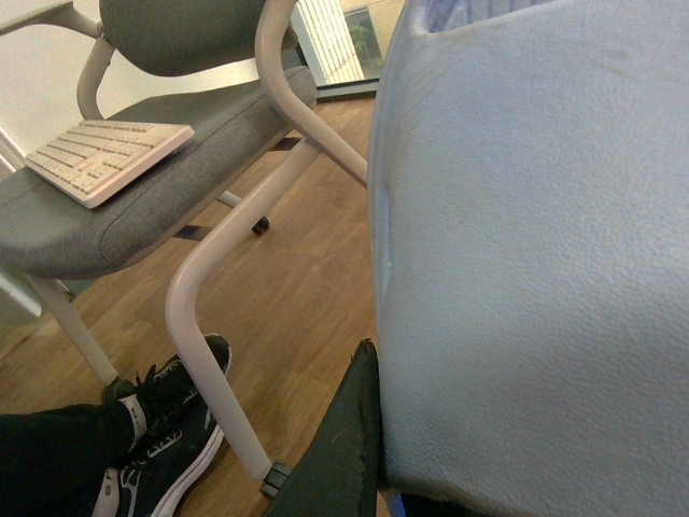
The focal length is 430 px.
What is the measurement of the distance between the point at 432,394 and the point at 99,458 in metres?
0.654

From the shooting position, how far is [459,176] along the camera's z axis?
2.64 inches

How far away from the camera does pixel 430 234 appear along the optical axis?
0.229ft

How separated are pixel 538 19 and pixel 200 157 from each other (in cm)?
42.6

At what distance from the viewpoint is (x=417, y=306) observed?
71 millimetres

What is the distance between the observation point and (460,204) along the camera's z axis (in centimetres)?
6.6

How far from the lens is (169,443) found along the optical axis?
650 millimetres

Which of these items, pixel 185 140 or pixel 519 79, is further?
pixel 185 140

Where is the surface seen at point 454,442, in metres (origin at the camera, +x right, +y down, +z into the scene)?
(0.017, 0.027, 0.065)

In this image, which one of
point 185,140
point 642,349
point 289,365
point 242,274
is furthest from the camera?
point 242,274

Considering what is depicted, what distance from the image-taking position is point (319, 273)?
3.191 ft

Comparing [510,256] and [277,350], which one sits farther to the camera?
[277,350]

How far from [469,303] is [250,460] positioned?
567 mm

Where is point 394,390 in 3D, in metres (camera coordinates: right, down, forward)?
(0.009, 0.021, 0.073)

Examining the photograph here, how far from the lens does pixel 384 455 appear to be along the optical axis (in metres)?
0.074

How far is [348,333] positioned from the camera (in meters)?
0.783

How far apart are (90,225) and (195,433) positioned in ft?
1.320

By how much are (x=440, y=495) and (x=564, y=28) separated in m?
0.075

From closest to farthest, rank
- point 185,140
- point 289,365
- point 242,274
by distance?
1. point 185,140
2. point 289,365
3. point 242,274

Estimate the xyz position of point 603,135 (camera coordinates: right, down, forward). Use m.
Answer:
(0.035, -0.018, 0.058)

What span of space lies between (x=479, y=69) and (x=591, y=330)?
45 millimetres

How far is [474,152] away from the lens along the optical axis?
0.218 feet

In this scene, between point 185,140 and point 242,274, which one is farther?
point 242,274
